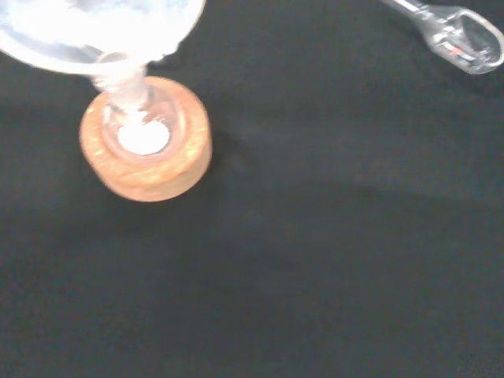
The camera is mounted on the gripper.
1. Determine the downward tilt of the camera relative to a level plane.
~67 deg.
